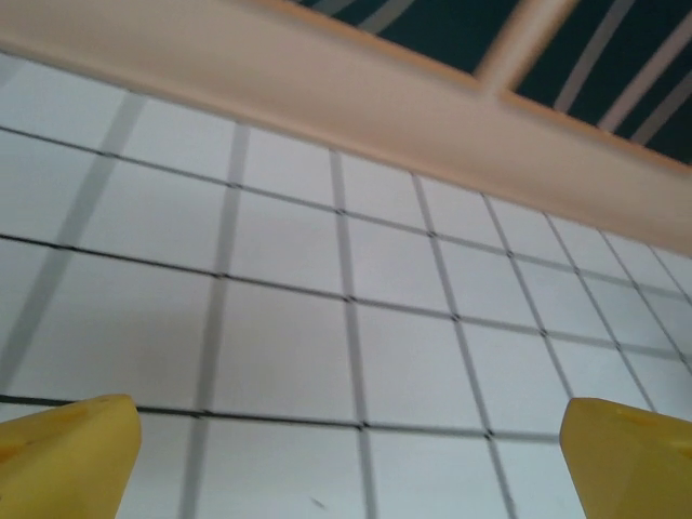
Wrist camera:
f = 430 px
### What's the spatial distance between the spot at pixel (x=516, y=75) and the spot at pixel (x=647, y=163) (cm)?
About 24.5cm apart.

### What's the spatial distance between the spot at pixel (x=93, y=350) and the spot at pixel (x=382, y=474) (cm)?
About 18.3cm apart.

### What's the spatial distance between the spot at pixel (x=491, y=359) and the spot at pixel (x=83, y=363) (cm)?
About 29.3cm apart.

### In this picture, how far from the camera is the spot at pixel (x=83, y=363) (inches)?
The depth is 9.2in.

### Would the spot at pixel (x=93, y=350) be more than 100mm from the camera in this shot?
yes

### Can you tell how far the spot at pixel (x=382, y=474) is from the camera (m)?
Somewhere near 0.257m.

